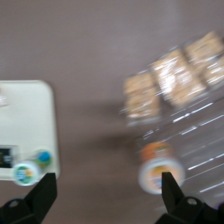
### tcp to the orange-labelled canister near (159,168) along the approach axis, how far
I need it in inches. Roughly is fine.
~4 in.

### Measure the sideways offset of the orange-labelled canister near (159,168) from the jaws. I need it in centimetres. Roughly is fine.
Right by 6 cm.

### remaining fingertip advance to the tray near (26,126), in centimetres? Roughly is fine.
~30 cm.

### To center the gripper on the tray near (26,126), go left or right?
Left.

